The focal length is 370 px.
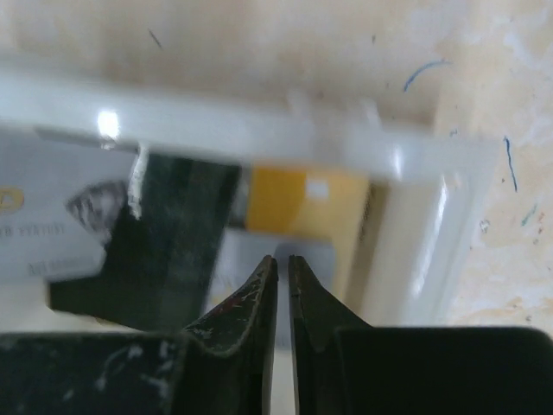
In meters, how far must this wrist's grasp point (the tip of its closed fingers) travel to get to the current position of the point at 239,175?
0.038

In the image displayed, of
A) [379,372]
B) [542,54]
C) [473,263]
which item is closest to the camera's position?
[379,372]

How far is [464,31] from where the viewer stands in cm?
13.9

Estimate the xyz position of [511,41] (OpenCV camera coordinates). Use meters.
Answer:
(0.091, -0.064, 0.139)

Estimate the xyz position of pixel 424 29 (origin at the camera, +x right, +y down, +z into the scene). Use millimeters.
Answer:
(57, -68, 139)

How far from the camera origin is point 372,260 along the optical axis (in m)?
0.169

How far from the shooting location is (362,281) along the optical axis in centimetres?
17.2

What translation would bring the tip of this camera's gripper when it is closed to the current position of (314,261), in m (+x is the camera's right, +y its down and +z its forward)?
(0.013, 0.001, 0.008)

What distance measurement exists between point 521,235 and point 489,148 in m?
0.044

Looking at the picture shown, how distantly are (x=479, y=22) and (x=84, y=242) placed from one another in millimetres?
176

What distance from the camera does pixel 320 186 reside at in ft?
0.488

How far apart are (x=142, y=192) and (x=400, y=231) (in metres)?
0.111

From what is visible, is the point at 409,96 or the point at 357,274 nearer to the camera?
the point at 409,96

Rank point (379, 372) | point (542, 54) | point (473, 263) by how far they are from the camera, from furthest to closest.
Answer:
point (473, 263) > point (542, 54) > point (379, 372)

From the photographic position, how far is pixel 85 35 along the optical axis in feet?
0.482

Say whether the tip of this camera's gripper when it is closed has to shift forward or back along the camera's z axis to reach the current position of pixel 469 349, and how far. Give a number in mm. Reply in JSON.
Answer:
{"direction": "back", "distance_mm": 117}

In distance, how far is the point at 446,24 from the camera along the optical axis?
0.138 metres

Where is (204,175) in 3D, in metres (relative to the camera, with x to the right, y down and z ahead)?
(-0.029, -0.013, 0.152)

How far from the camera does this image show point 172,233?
6.27 inches

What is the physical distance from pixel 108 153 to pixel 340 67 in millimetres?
96

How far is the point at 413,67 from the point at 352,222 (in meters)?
0.066

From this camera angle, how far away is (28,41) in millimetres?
149

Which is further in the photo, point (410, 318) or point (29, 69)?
point (410, 318)

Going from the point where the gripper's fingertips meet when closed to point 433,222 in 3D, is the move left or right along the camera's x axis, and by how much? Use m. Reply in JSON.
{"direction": "right", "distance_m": 0.066}

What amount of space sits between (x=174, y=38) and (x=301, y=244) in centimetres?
9.5

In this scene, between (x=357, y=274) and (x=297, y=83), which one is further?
(x=357, y=274)

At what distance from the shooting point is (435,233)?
163 millimetres
